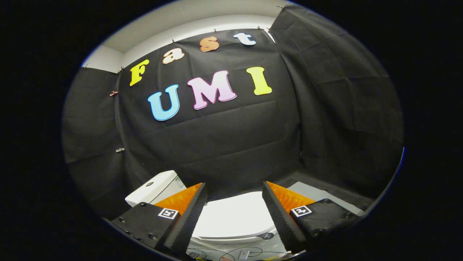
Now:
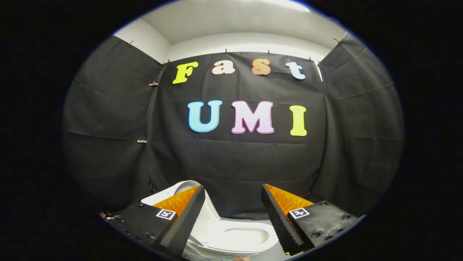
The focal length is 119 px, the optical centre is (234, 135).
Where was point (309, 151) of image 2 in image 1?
[281, 107]
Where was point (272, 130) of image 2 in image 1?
[234, 95]
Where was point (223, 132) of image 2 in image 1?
[187, 112]
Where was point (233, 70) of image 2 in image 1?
[182, 55]
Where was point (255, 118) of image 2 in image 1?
[213, 89]
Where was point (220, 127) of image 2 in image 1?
[182, 108]
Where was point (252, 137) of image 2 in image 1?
[217, 108]
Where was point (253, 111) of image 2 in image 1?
[210, 83]
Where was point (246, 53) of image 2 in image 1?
[192, 37]
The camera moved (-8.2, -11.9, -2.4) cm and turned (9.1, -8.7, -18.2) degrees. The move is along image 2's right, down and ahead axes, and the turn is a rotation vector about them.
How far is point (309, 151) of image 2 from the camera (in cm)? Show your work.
Same point in image 1: (281, 107)
Lens distortion: too large to triangulate
Depth by eye ~ 82.5 cm
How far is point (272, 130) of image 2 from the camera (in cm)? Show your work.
Same point in image 1: (234, 95)
Lens distortion: too large to triangulate
Depth by eye ~ 87.9 cm
